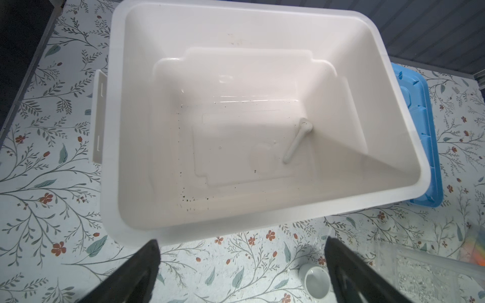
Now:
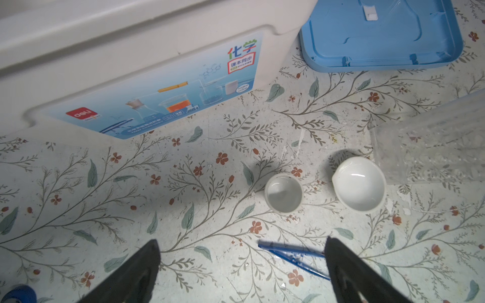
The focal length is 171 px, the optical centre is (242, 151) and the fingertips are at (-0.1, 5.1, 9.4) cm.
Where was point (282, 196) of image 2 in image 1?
[317, 286]
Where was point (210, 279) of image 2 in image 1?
out of view
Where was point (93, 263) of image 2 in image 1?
[157, 300]
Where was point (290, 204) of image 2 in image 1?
[320, 293]
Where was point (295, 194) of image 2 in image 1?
[325, 286]
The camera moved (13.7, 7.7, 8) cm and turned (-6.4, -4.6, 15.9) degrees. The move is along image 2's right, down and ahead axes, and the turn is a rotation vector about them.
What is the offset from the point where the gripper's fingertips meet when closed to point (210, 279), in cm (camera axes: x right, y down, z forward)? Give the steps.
Match in image 1: out of view, so can't triangulate
Estimated depth ≈ 21.0 cm
Right of the camera ≈ -4.1 cm
Down from the camera ≈ 14.7 cm
Offset = (right, down, depth) - fingertips = (-4.1, 14.7, 21.0) - (-0.1, 5.1, 9.4) = (-4.0, 9.6, 11.6) cm
Between the fingers? no
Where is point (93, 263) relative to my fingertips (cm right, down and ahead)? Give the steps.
Match in image 1: (157, 300)
Lens distortion: small
Corrected for the turn = (157, 300) rotated by (6.4, 4.6, -15.9) degrees = (216, 280)
Shift in x = 216 - 93 = 123 px
Pixels from centre = 216 - 242 = -26 px
Depth = (focal length · move right - pixels from centre · move ahead) / shift = (171 · 13.7 - (-26) · 8) / 123 = (2342.7 - (-208)) / 123 = 2550.7 / 123 = 20.7 cm
Right of the camera ≈ -18.3 cm
Down from the camera ≈ 12.8 cm
Offset = (right, down, depth) - fingertips = (-18.3, 12.8, 20.7) - (-0.1, 5.1, 9.4) = (-18.2, 7.7, 11.3) cm
Between the fingers? no
